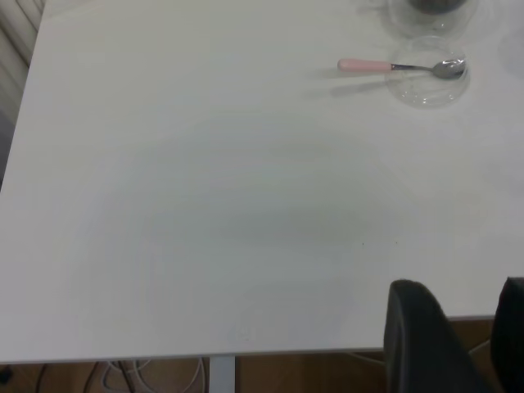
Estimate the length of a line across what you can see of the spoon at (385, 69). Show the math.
Physical size ~ 13.7 cm
Edge pixels: (339, 69), (465, 69)
Size in the image = 465 - 339 = 126 px
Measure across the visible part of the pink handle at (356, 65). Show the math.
Physical size ~ 5.9 cm
Edge pixels: (337, 65), (390, 66)
Size in the image = sqrt((390 - 337)**2 + (66 - 65)**2) = 53 px
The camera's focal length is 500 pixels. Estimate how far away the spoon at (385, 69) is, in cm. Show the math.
Depth = focal length * physical size / size in the image = 500 * 13.7 / 126 = 54.4 cm
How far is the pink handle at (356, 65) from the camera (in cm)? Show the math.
Depth = focal length * physical size / size in the image = 500 * 5.9 / 53 = 55.7 cm
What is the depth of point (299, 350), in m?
0.45
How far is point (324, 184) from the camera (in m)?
0.52
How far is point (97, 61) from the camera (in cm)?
61.0
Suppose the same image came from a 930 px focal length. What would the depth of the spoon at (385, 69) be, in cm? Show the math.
Depth = focal length * physical size / size in the image = 930 * 13.7 / 126 = 101.1 cm
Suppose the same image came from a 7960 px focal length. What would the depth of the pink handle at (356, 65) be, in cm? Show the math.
Depth = focal length * physical size / size in the image = 7960 * 5.9 / 53 = 886.1 cm
